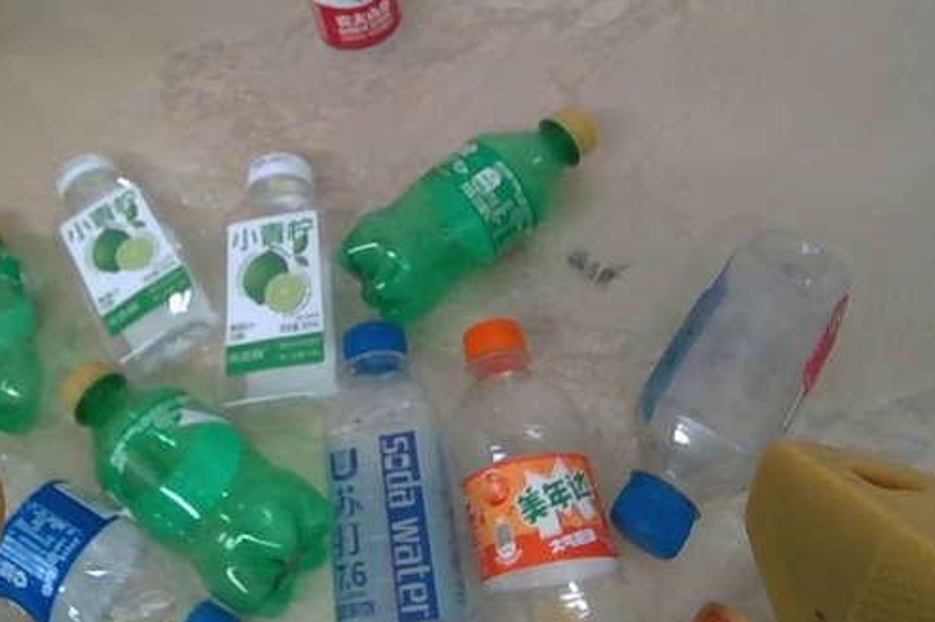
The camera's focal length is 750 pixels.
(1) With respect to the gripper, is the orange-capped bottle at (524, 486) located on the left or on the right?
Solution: right
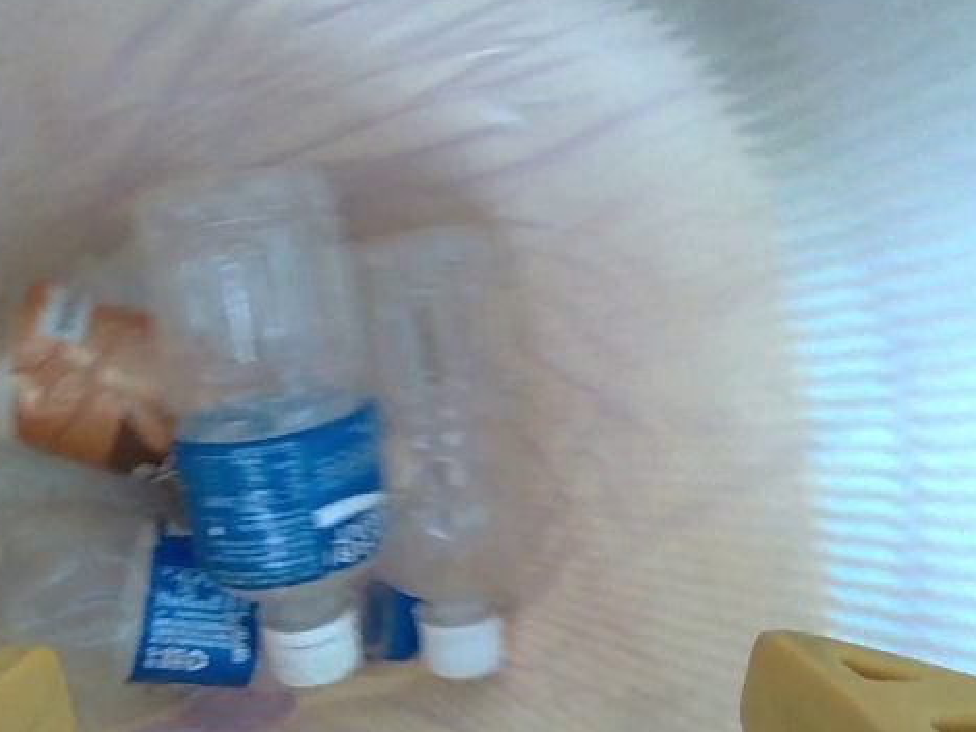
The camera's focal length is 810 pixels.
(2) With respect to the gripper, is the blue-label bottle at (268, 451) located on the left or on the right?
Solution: left
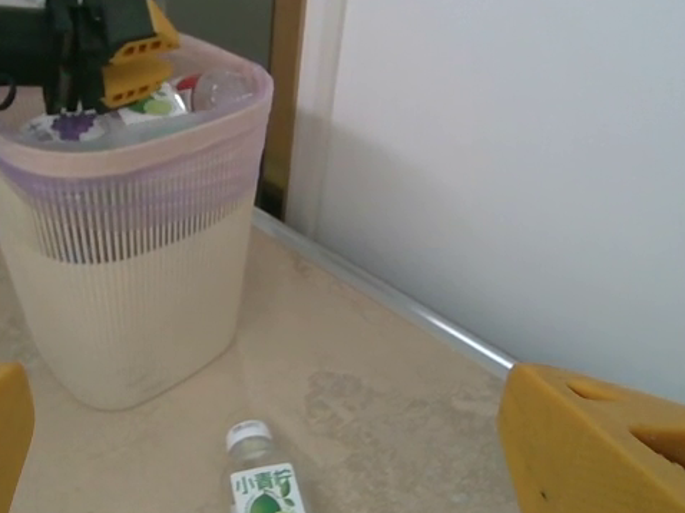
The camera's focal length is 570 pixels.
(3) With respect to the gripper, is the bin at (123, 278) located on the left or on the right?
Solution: left
